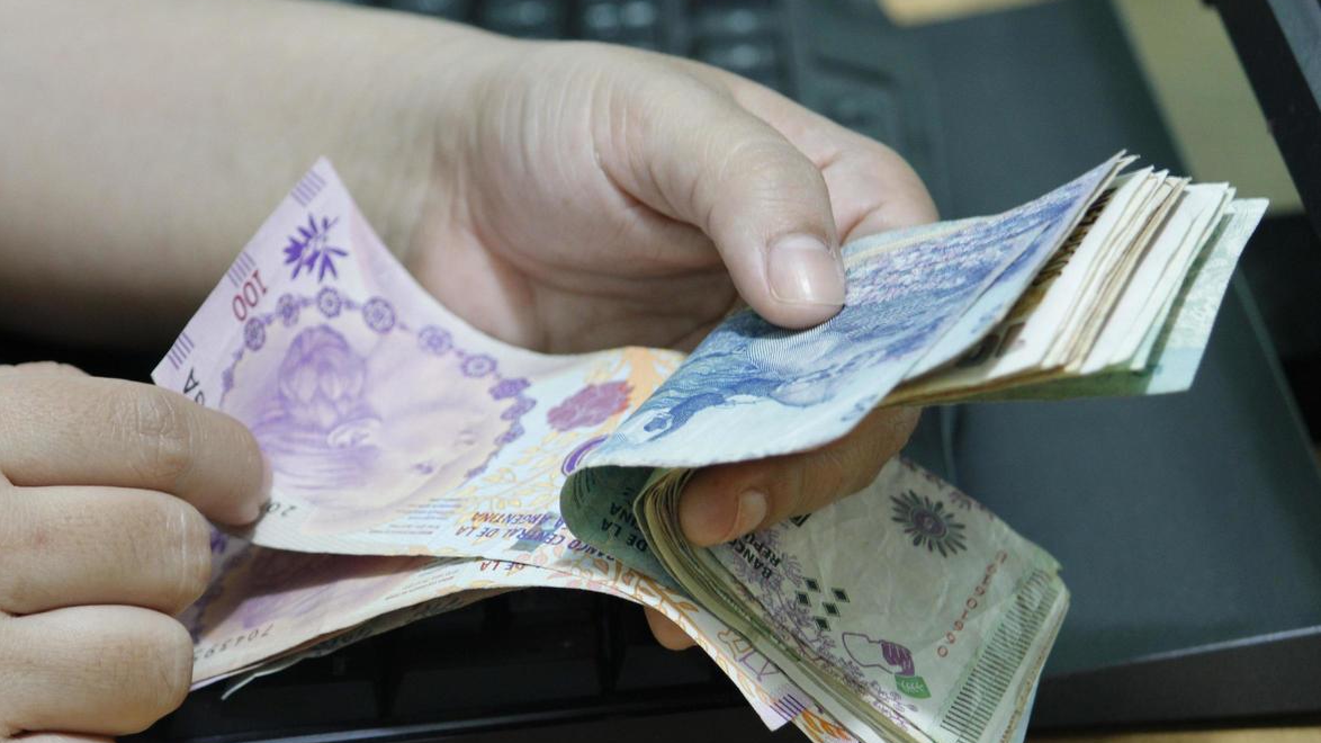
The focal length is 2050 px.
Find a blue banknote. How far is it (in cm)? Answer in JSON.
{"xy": [851, 347], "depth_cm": 29.7}
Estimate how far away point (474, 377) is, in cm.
36.1
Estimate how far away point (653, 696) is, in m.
0.309
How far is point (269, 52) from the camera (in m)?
0.394
